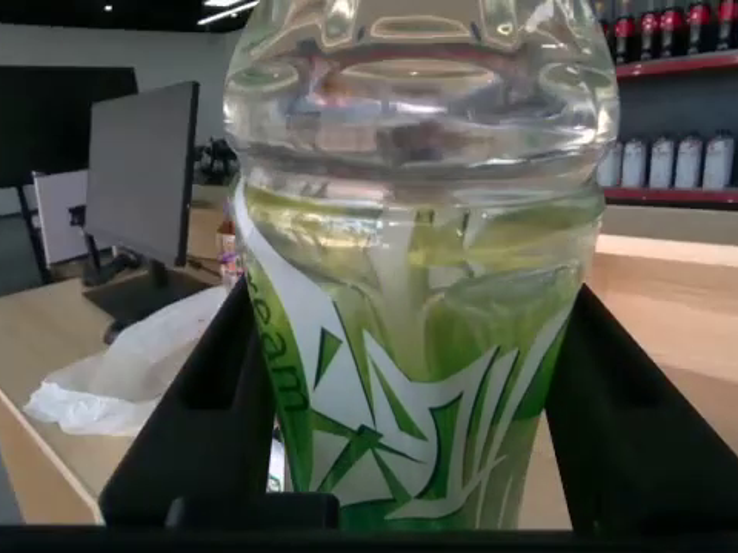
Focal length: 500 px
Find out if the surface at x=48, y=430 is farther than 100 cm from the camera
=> no
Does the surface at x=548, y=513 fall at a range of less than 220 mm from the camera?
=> no
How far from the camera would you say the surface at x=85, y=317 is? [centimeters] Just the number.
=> 93.1
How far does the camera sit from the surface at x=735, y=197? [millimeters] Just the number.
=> 1606
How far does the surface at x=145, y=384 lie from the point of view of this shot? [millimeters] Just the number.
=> 603
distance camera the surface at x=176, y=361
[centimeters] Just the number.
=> 65.9
